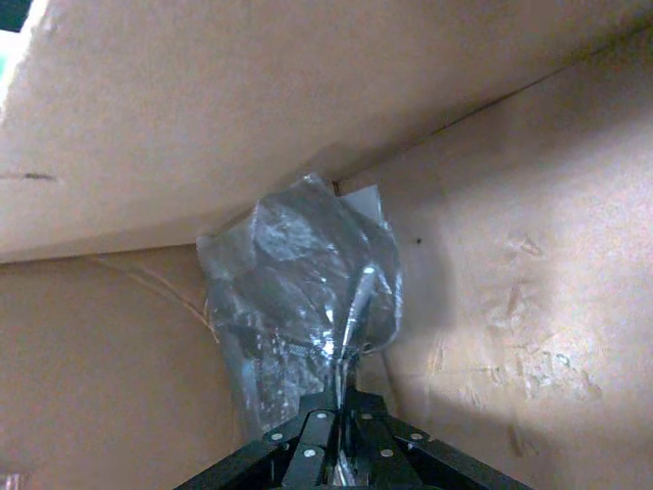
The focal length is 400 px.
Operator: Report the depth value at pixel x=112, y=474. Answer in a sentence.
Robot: The z-distance from the camera to pixel x=112, y=474 is 21.9 centimetres.
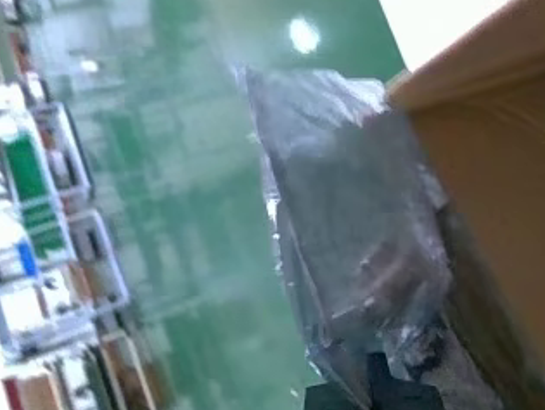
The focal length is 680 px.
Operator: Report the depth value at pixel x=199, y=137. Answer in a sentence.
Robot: The z-distance from the camera to pixel x=199, y=137 is 369.2 centimetres.
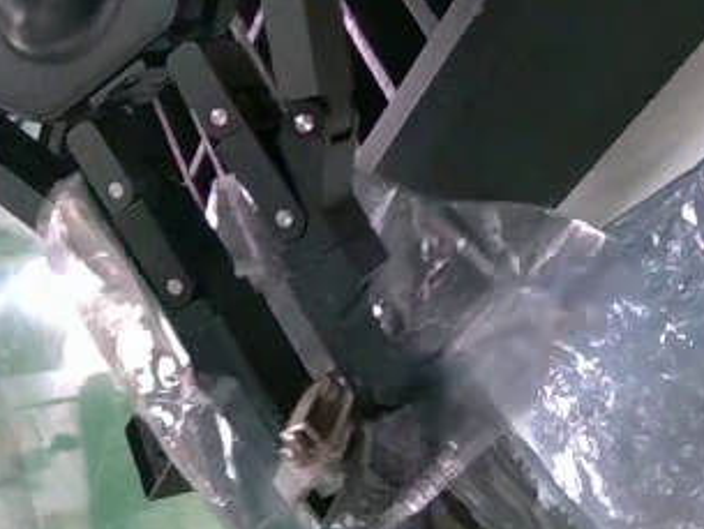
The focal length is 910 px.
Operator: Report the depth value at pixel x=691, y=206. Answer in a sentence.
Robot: The z-distance from the camera to pixel x=691, y=206 is 42.6 centimetres.
